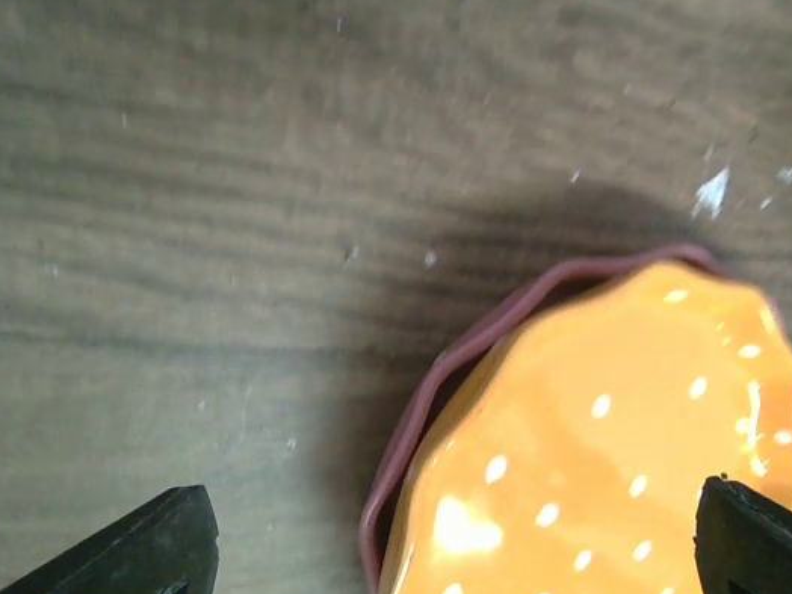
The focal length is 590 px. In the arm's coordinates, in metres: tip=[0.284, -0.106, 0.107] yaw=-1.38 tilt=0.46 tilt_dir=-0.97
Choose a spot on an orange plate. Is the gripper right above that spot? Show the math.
Orange plate: at (541, 543)
Spot straight below the gripper: (322, 341)
Error right in the picture ≈ 0.064 m
Error up in the picture ≈ -0.074 m
Picture right, in the arm's axes = (cos(yaw), sin(yaw)) = (cos(-1.38), sin(-1.38)) = (0.190, -0.982)
Picture up, in the arm's axes = (-sin(yaw), cos(yaw)) = (0.982, 0.190)
Move = error right × picture right + error up × picture up = 0.064 × (0.190, -0.982) + (-0.074) × (0.982, 0.190) = (-0.061, -0.077) m
Goal = tip + move = (0.284, -0.106) + (-0.061, -0.077) = (0.223, -0.183) m
Length of the move = √((-0.061)² + (-0.077)²) = 0.098 m
Lined up (within 0.02 m)? 0.098 ≥ 0.02, so no
